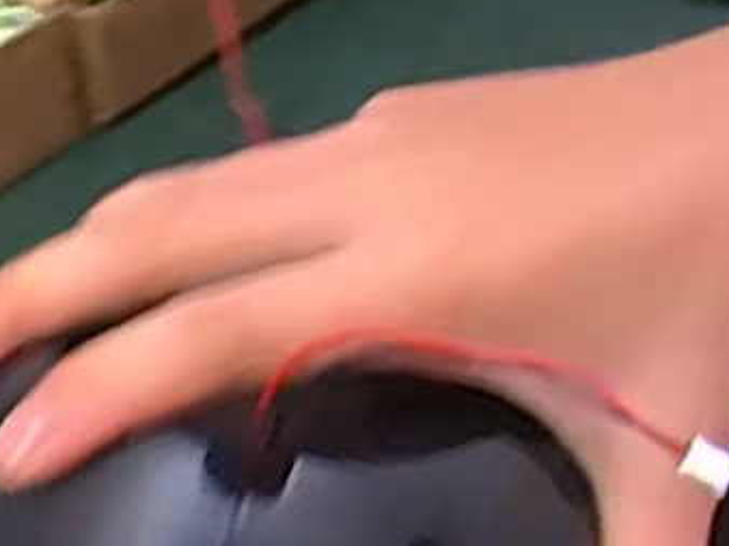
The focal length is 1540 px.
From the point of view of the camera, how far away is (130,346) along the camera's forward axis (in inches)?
10.29

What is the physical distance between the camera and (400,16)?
0.53 metres

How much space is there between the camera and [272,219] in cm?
28.7

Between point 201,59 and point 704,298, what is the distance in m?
0.23

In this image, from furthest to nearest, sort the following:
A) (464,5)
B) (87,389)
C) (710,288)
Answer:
(464,5)
(710,288)
(87,389)

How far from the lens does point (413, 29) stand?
52.7 centimetres

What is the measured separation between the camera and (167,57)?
47.6 centimetres

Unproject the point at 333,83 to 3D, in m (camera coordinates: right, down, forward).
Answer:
(-0.010, -0.065, 0.522)

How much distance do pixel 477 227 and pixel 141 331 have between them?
0.06 meters

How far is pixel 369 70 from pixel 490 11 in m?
0.05

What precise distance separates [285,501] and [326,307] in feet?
0.11

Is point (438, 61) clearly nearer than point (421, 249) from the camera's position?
No

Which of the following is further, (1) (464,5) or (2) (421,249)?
(1) (464,5)

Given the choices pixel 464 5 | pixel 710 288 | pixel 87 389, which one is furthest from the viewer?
pixel 464 5

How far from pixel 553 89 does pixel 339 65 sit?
0.708ft

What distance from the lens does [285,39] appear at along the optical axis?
0.52 meters

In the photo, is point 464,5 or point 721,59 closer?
point 721,59

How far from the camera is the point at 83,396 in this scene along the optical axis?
0.841ft

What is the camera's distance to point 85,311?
0.28 meters

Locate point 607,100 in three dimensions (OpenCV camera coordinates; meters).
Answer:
(0.048, -0.034, 0.309)

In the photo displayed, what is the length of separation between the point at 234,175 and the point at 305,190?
0.02m

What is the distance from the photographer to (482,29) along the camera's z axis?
53.5 centimetres

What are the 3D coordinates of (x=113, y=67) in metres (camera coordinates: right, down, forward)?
(-0.078, -0.064, 0.471)
